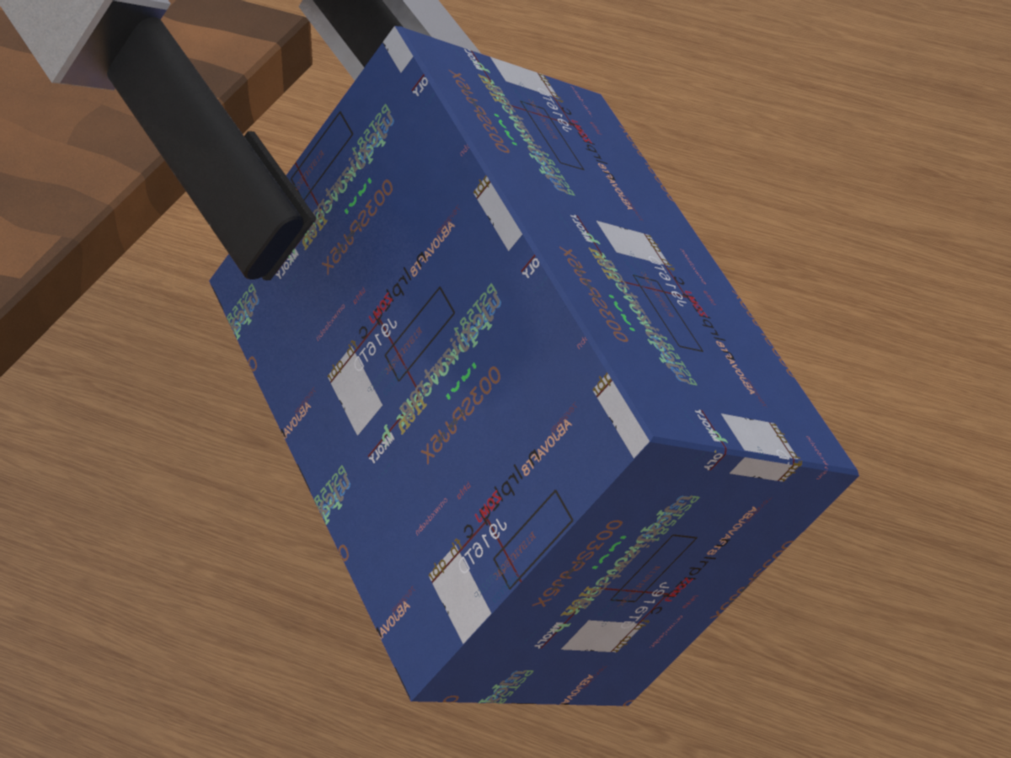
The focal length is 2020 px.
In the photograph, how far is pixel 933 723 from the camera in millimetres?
1440

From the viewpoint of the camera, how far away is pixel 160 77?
16.79 inches

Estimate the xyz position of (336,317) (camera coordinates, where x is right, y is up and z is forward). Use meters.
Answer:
(-0.036, 0.013, 0.430)

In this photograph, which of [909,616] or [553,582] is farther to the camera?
[909,616]

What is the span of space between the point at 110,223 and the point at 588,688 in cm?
43.1

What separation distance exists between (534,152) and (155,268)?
143.9 centimetres

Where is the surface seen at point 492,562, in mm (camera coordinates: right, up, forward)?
(-3, -35, 388)

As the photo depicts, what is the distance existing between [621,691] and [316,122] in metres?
1.619

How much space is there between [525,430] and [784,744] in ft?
3.559

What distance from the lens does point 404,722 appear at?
1434 millimetres

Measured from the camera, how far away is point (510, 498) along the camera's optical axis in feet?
1.268

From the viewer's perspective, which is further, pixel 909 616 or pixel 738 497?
pixel 909 616

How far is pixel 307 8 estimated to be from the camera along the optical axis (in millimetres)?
535

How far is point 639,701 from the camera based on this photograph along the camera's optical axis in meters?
1.451

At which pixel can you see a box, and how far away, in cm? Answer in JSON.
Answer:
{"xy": [522, 387], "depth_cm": 38.8}

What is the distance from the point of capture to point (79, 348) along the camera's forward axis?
5.706 feet

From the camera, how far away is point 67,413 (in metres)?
1.676
